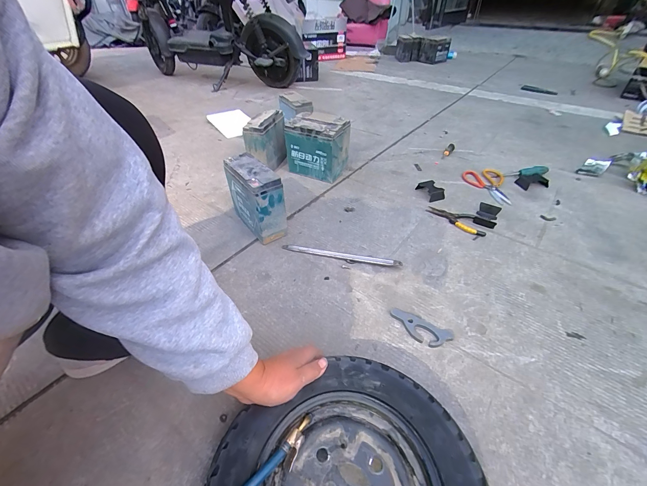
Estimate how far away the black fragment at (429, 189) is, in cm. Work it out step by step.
Endpoints: (421, 181), (441, 200)
Physical size ≈ 8.4 cm
Size in pixels = sqrt((441 - 421)^2 + (200 - 181)^2) = 28 px
Focal length ≈ 290 px
Distance from the camera = focal length * physical size / size in pixels = 290 * 8.4 / 28 = 87.0 cm
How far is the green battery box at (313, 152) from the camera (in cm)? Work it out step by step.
Endpoints: (317, 112), (317, 179)
Physical size ≈ 22.6 cm
Size in pixels = 179 - 112 = 67 px
Distance from the camera = focal length * physical size / size in pixels = 290 * 22.6 / 67 = 97.8 cm
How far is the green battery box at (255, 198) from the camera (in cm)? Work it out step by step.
Endpoints: (245, 152), (270, 242)
Physical size ≈ 24.2 cm
Size in pixels = sqrt((270 - 245)^2 + (242 - 152)^2) = 93 px
Distance from the camera = focal length * physical size / size in pixels = 290 * 24.2 / 93 = 75.5 cm
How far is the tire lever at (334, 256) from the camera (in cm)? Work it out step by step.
Endpoints: (282, 247), (402, 265)
Physical size ≈ 29.3 cm
Size in pixels = sqrt((402 - 282)^2 + (265 - 247)^2) = 121 px
Distance from the camera = focal length * physical size / size in pixels = 290 * 29.3 / 121 = 70.2 cm
